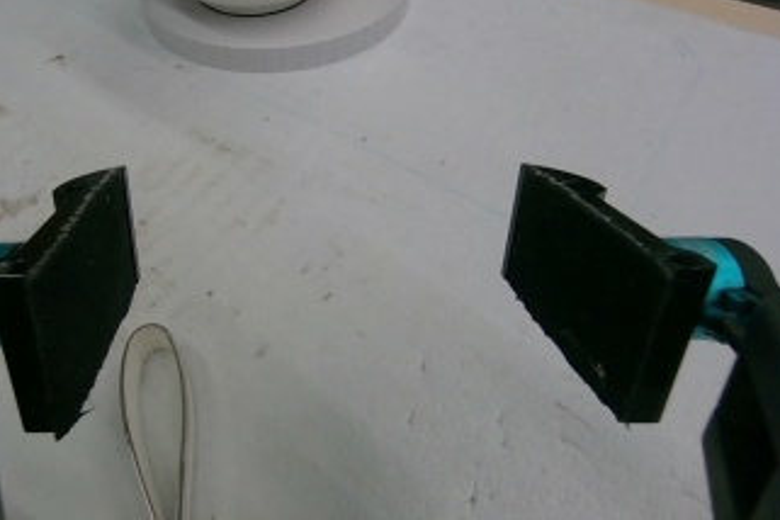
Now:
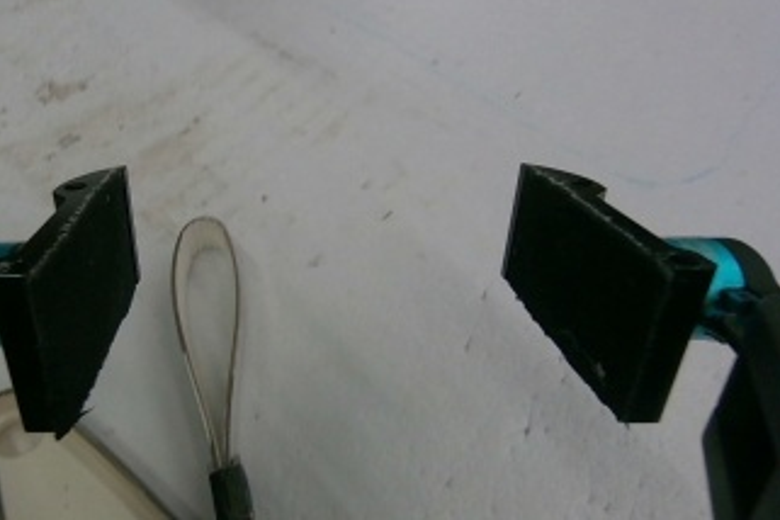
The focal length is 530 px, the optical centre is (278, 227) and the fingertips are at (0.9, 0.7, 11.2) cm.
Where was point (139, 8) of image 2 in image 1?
[85, 117]
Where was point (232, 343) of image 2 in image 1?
[181, 437]
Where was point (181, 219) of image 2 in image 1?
[130, 325]
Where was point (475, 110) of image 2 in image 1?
[403, 183]
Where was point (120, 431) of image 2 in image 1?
out of view
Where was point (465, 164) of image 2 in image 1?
[397, 237]
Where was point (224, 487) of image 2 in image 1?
out of view
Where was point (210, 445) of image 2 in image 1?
out of view
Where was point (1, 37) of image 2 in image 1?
out of view
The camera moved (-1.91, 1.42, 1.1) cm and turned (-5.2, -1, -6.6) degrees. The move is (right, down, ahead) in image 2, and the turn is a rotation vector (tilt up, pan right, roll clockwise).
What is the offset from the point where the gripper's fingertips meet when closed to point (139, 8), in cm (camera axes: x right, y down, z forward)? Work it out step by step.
Match in image 1: (85, 117)
Lens distortion: small
With the camera's turn undone = (85, 117) rotated by (5.2, 1, 6.6) degrees = (108, 45)
Shift in y = 45 − 8 = 37 px
Pixels from centre = 45 − 227 = -182 px
Depth = (focal length × move down − pixels from centre × move ahead) / shift = (530 × 1.42 − (-182) × 1.1) / 37 = (752.6 − (-200.2)) / 37 = 952.8 / 37 = 25.8 cm
Right of the camera = (x − centre x) × depth / focal length = (139 − 278) × 25.8 / 530 = -6.8 cm
Down from the camera = (y − centre y) × depth / focal length = (8 − 227) × 25.8 / 530 = -10.7 cm
Offset = (right, down, depth) − fingertips = (-6.8, -10.7, 25.8) − (0.9, 0.7, 11.2) = (-7.7, -11.4, 14.6) cm
Between the fingers? no
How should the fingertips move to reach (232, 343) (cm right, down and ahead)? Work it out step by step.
Match in image 1: (181, 437)
Lens distortion: small
With the camera's turn undone = (181, 437) rotated by (5.2, 1, 6.6) degrees = (173, 371)
Shift in x = 173 − 232 = -59 px
Pixels from centre = 173 − 278 = -105 px
Depth = (focal length × move right − pixels from centre × move ahead) / shift = (530 × (-1.91) − (-105) × 1.1) / (-59) = (-1012.3 − (-115.5)) / (-59) = -896.8 / (-59) = 15.2 cm
Right of the camera = (x − centre x) × depth / focal length = (232 − 278) × 15.2 / 530 = -1.3 cm
Down from the camera = (y − centre y) × depth / focal length = (343 − 227) × 15.2 / 530 = 3.3 cm
Offset = (right, down, depth) − fingertips = (-1.3, 3.3, 15.2) − (0.9, 0.7, 11.2) = (-2.2, 2.6, 4.0) cm
Between the fingers? no
